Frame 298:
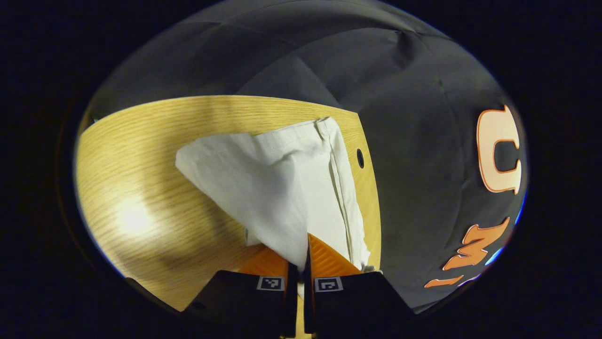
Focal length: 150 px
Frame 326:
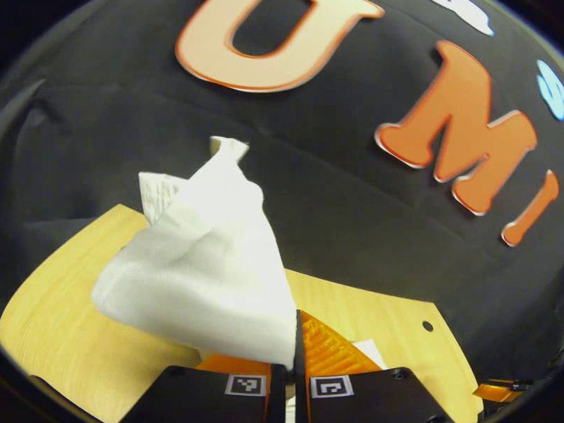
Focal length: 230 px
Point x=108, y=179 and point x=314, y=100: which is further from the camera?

point x=108, y=179

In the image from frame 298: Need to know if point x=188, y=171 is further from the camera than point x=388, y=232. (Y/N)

N

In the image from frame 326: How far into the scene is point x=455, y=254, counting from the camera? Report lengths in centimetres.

51.6

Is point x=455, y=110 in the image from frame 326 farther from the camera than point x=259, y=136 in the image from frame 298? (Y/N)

Y

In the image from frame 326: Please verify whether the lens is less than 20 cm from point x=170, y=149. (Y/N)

N

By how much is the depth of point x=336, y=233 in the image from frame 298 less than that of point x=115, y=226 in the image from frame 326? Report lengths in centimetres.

26.9

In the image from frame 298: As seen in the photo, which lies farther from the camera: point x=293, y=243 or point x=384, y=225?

point x=384, y=225

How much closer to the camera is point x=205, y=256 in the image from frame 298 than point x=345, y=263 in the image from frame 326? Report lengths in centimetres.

48.8

